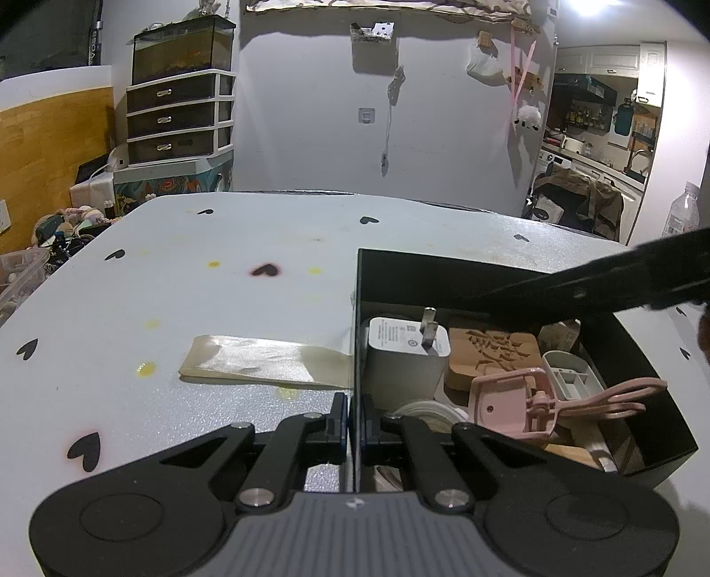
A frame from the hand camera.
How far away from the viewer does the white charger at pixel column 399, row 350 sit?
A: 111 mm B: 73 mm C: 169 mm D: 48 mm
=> C
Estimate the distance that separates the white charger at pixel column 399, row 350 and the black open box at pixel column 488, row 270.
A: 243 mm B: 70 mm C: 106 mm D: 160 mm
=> C
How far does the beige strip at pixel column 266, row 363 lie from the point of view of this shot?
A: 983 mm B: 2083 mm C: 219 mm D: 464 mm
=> C
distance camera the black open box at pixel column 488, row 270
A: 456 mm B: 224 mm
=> B
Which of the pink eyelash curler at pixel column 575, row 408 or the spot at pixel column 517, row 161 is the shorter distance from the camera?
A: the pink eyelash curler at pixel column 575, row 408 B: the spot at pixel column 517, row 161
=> A
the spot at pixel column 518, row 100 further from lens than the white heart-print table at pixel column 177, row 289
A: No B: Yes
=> B
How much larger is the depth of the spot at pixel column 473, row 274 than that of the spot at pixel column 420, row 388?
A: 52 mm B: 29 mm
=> A
